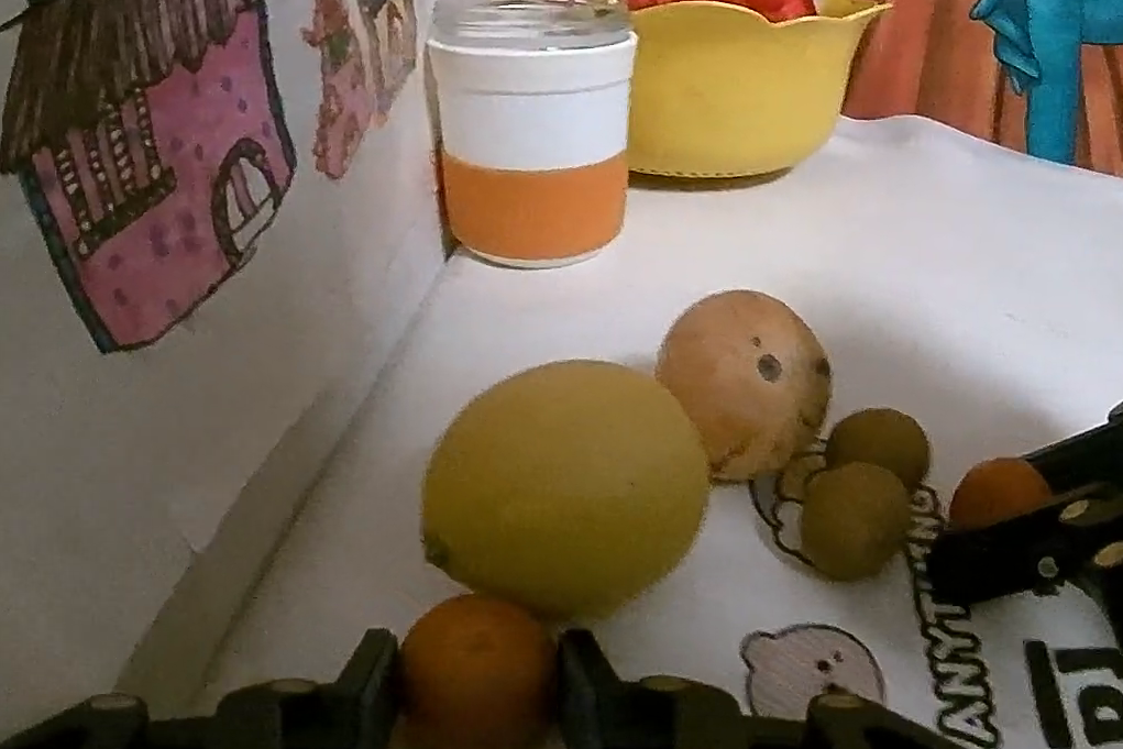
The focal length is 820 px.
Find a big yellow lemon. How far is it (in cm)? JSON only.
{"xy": [563, 497], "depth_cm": 15.6}
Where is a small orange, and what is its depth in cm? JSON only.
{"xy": [477, 661], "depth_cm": 14.4}
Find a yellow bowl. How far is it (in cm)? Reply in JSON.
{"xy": [734, 90], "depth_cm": 33.8}
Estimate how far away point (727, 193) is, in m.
0.394
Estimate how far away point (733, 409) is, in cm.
19.7
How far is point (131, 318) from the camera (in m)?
0.137
